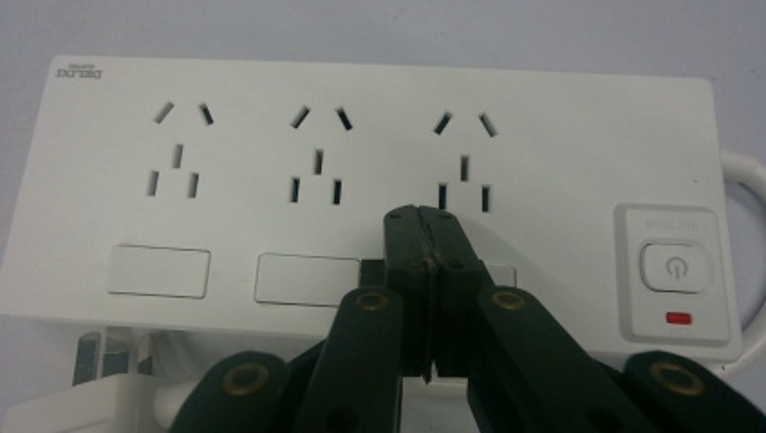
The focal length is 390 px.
the switch seen at (676, 271) size along longest axis: 19 mm
the switch seen at (676, 271) aperture needed: 13 mm
the white rectangular plastic power strip depth value: 119 mm
